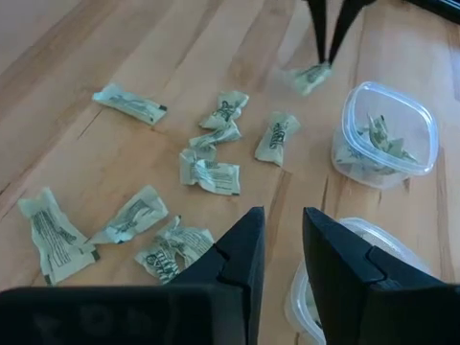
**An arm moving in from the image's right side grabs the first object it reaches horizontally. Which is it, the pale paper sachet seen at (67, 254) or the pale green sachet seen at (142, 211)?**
The pale green sachet

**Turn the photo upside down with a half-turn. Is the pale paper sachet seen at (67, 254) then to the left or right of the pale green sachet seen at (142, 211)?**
Right

